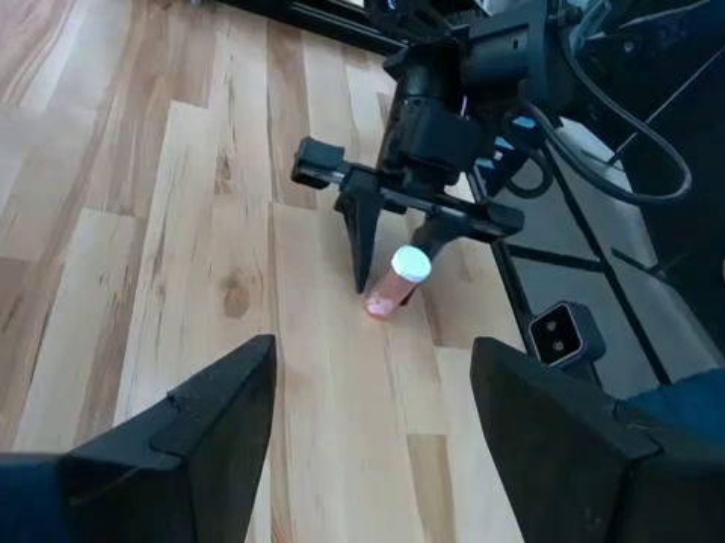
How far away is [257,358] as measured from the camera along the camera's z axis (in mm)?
89

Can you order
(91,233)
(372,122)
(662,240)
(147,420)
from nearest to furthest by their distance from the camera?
(147,420)
(91,233)
(372,122)
(662,240)

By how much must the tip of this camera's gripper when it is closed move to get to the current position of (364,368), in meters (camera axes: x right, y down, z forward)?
(-0.003, 0.049, 0.235)

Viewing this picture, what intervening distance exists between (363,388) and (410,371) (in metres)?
0.043

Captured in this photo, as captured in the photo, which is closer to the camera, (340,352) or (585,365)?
(340,352)

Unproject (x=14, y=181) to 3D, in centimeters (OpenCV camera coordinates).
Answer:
(-23.5, -6.1, 31.6)

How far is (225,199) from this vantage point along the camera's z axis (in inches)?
15.13

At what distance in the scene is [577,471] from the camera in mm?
71

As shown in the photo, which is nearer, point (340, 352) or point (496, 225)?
point (340, 352)

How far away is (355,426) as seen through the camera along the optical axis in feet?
1.039

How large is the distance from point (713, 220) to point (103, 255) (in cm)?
244.5

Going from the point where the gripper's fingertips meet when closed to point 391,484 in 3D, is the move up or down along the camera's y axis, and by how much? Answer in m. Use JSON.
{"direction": "down", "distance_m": 0.113}

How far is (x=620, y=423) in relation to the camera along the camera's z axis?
0.230 feet

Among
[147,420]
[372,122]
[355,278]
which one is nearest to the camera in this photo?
[147,420]

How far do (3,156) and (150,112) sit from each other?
121mm

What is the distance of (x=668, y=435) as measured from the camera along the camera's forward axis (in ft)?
0.222

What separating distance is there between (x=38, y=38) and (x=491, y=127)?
0.386m

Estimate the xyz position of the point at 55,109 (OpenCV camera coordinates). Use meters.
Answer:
(-0.239, -0.126, 0.366)

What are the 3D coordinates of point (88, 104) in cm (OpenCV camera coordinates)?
(-22.2, -13.5, 38.3)

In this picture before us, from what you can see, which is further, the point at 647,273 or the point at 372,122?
the point at 647,273

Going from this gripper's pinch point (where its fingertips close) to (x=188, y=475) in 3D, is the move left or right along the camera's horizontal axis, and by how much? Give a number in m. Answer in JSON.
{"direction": "left", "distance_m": 0.025}

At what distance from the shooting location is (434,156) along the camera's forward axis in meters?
0.338

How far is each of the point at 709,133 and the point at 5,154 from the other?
2.680m

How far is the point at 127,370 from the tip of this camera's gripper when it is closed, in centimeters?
22.1

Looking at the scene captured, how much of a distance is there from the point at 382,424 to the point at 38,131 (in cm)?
32.6

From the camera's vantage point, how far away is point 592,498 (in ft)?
0.223

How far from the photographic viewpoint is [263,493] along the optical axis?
26.8 centimetres
